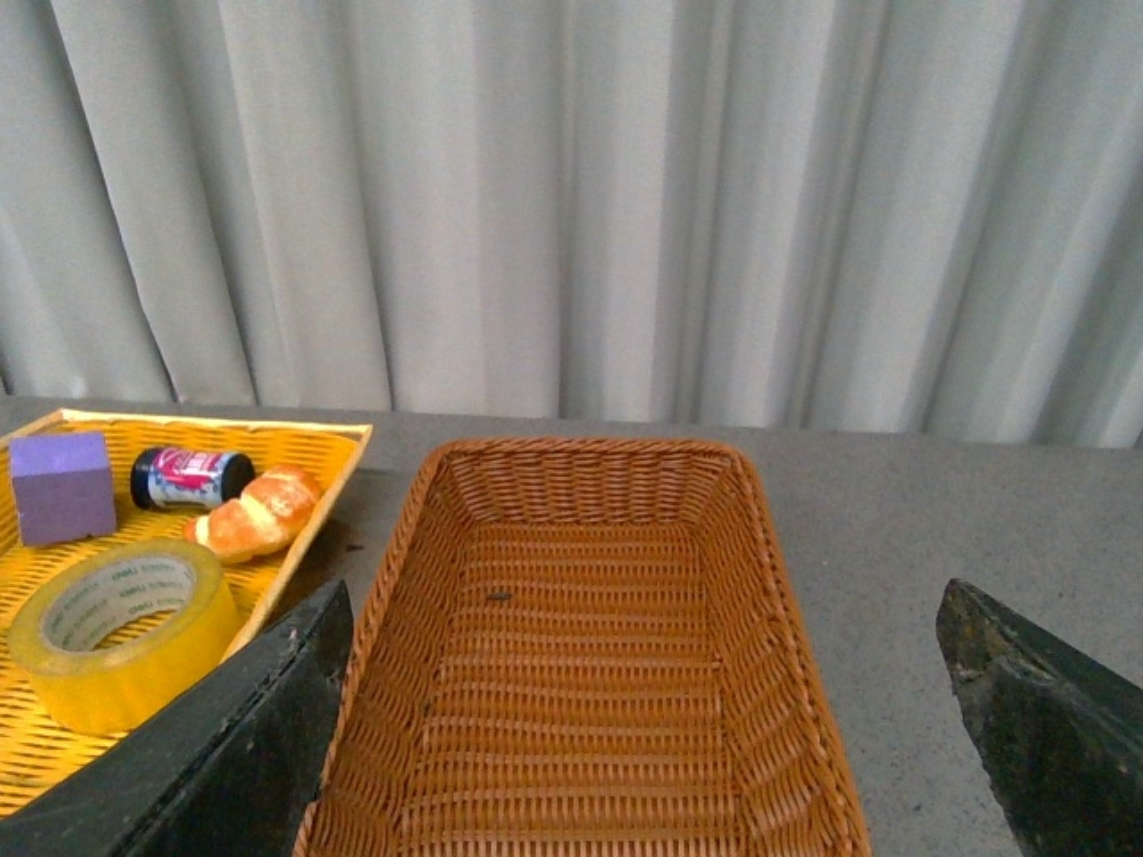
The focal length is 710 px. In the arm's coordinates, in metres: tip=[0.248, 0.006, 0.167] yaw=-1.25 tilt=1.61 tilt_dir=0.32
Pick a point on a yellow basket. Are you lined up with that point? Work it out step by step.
Yellow basket: at (41, 754)
Going straight down, the gripper lands: below the picture
Offset right in the picture ~ -0.301 m
Offset up in the picture ~ 0.181 m
Picture right, in the arm's axes = (cos(yaw), sin(yaw)) = (cos(-1.25), sin(-1.25)) = (0.315, -0.949)
Picture up, in the arm's axes = (-sin(yaw), cos(yaw)) = (0.949, 0.315)
Move = offset right * picture right + offset up * picture up = -0.301 * (0.315, -0.949) + 0.181 * (0.949, 0.315) = (0.077, 0.343) m
Goal = tip + move = (0.248, 0.006) + (0.077, 0.343) = (0.325, 0.349) m
Distance to move = sqrt(0.077**2 + 0.343**2) = 0.352 m
Lined up (within 0.02 m)? 0.352 >= 0.02, so no
